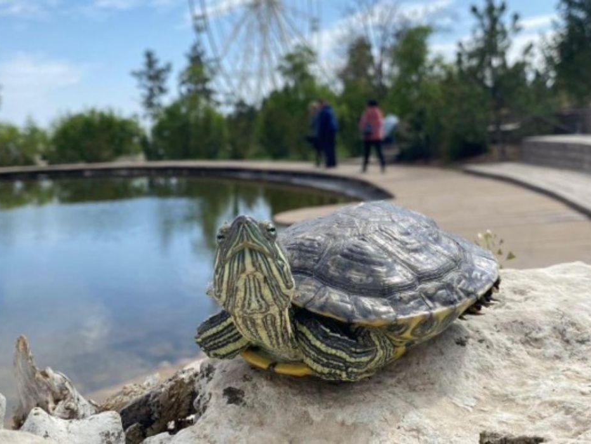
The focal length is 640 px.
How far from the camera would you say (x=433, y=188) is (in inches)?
399

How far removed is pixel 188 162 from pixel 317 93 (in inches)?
196

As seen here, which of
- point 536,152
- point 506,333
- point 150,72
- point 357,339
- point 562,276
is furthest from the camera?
point 150,72

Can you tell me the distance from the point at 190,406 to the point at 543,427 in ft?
4.72

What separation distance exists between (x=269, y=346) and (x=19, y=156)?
25947 millimetres

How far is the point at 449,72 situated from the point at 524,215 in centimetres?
916

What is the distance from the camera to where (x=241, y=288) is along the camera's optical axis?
5.81 feet

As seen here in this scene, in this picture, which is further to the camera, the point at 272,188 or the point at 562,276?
the point at 272,188

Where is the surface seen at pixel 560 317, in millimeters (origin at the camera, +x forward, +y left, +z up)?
(2484, -1027, -371)

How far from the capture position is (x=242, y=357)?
2214mm

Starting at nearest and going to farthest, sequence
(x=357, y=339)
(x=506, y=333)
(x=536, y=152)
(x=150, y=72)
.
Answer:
(x=357, y=339) → (x=506, y=333) → (x=536, y=152) → (x=150, y=72)

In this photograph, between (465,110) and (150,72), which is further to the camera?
(150,72)

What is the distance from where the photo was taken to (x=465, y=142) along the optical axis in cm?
1471

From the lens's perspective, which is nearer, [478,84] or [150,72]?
[478,84]

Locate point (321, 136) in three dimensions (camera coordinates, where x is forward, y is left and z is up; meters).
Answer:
(15.46, -0.62, 2.06)

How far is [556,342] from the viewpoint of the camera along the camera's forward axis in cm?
238

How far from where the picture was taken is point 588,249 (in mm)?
5141

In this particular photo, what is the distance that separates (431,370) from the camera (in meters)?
2.20

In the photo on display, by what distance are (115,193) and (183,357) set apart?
456 inches

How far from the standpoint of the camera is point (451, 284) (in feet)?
7.35

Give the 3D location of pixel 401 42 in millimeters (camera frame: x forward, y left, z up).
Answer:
(19849, -3294, 5550)

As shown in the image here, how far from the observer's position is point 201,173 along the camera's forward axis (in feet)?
62.8

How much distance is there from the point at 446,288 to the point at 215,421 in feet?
2.93
